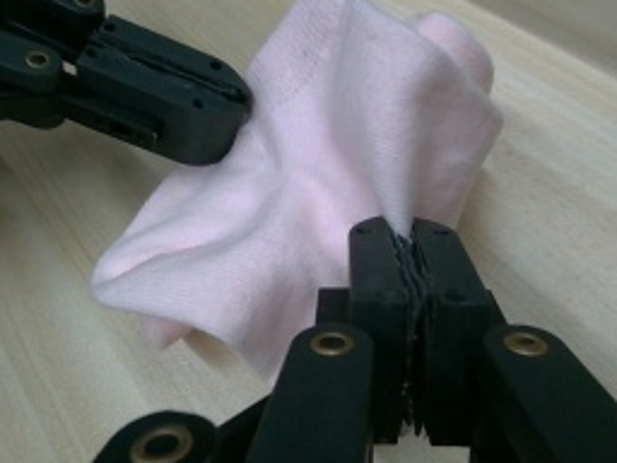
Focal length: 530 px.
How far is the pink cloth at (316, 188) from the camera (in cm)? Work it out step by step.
Real span ≈ 7.2 cm
Edge pixels: (210, 331), (445, 17)
Apparent span = √((445 − 210)² + (331 − 17)²) = 392 px
Depth = focal length × real span / apparent span = 530 × 7.2 / 392 = 9.7 cm
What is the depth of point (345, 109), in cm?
9.3
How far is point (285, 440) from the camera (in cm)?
5.1
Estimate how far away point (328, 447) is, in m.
0.049
